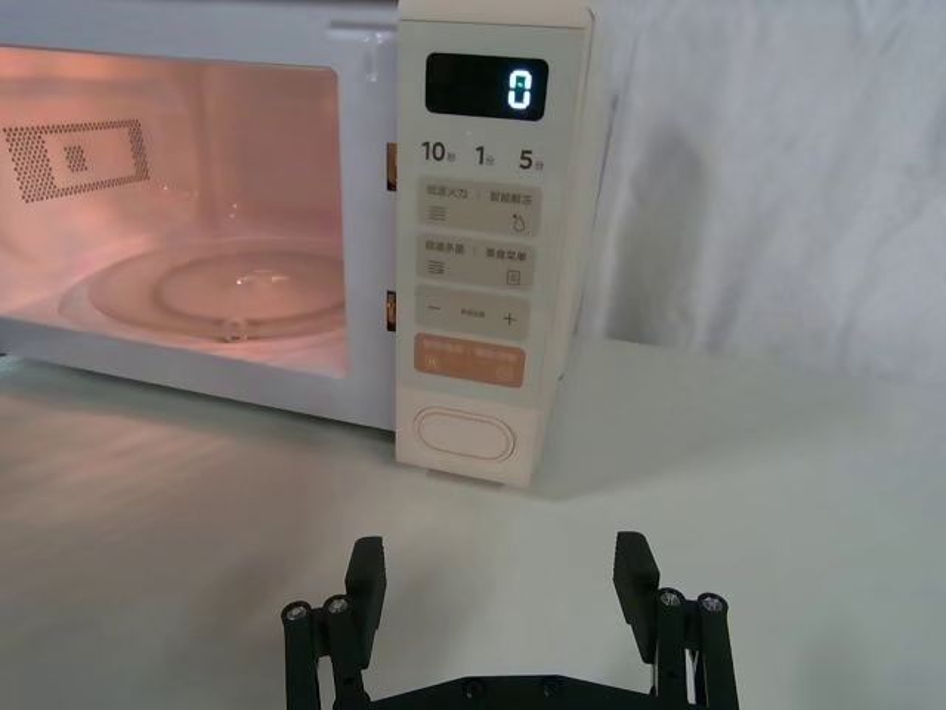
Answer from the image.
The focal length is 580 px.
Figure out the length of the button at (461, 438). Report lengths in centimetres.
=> About 5.8cm.
